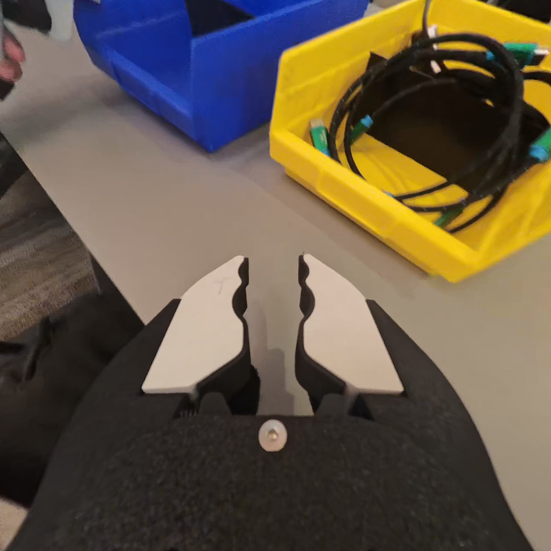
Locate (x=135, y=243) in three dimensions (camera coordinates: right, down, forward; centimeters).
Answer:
(-12.8, -3.0, 21.3)

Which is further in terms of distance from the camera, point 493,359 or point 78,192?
point 78,192

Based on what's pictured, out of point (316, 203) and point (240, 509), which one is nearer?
point (240, 509)

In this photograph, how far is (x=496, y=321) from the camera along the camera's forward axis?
201 mm

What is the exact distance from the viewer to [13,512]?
18.5 cm

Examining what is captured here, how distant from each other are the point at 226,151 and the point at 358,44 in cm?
16.7

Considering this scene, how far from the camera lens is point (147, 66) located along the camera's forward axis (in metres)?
0.324

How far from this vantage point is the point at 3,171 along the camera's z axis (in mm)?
864

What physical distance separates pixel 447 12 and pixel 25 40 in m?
0.604

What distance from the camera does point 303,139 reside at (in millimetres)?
250

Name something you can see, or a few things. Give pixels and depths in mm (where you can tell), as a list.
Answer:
- yellow bin [372, 208]: 191 mm
- black braided HDMI cables [465, 44]

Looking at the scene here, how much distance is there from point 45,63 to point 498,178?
59.8 centimetres

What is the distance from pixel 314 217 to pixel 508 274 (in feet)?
0.645

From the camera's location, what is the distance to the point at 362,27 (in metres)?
0.218

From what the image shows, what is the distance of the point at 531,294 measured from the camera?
0.709ft

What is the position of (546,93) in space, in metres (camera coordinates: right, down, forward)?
(0.312, -0.209, 0.266)

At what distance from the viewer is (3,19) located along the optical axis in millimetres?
219

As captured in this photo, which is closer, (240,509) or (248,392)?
(240,509)
